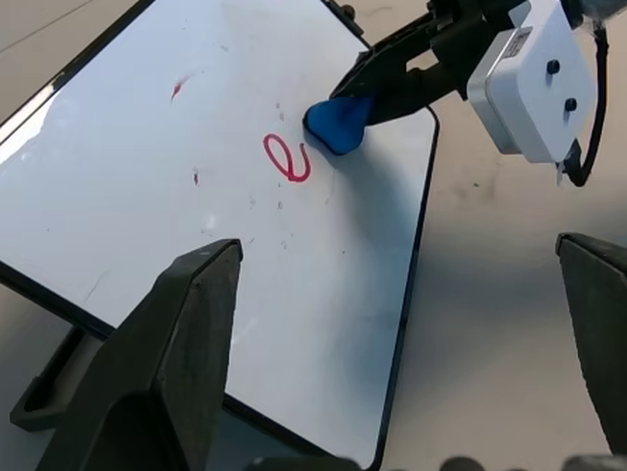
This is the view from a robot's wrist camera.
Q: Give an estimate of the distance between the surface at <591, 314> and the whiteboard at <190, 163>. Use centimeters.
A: 20.0 cm
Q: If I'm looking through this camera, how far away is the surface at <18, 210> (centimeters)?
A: 20.7 cm
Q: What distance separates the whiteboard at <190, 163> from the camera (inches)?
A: 10.4 in
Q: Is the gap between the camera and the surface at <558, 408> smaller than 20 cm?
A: no
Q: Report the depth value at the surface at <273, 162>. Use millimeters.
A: 299 mm
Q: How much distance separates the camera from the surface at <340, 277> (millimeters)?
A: 298 mm
